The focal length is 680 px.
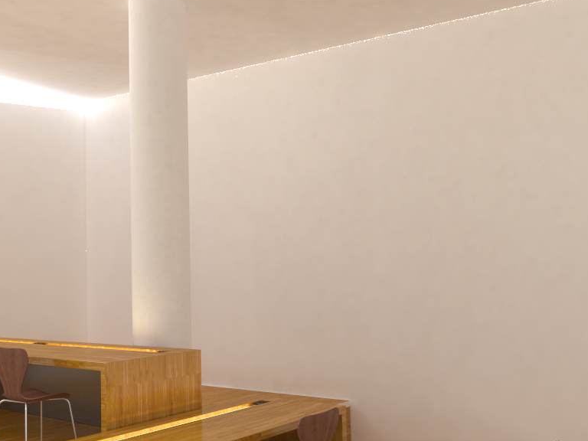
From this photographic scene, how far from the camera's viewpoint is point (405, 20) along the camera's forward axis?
5.45m

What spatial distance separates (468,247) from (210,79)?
328 cm

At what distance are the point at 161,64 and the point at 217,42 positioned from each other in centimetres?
118

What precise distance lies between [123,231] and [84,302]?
1.05 meters

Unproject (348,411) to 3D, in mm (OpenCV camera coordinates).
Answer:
(469, 1638, 5761)

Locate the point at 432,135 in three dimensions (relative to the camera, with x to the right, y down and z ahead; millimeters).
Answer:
(1109, -678, 5469)

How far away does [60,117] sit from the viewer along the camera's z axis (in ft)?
26.2

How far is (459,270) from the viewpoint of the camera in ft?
17.3

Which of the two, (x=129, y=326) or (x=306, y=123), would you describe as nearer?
(x=306, y=123)

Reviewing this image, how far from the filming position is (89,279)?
8.05 metres

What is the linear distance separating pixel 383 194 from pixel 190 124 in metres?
2.46

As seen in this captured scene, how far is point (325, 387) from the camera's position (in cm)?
596

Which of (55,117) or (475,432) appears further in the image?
(55,117)

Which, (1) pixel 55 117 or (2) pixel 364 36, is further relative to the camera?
(1) pixel 55 117

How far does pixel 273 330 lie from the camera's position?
6.34 meters

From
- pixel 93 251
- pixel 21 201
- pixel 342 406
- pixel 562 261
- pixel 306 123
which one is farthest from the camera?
pixel 93 251

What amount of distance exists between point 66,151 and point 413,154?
14.4 ft

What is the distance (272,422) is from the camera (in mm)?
3908

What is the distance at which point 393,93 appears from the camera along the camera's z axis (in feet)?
18.7

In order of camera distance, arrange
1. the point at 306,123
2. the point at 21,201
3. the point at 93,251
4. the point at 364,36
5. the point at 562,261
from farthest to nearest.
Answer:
the point at 93,251 → the point at 21,201 → the point at 306,123 → the point at 364,36 → the point at 562,261

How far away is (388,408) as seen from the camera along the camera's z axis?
557cm

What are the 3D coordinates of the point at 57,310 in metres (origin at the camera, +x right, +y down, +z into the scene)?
(-2.70, 1.03, 7.75)

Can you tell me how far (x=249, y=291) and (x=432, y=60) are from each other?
2709mm
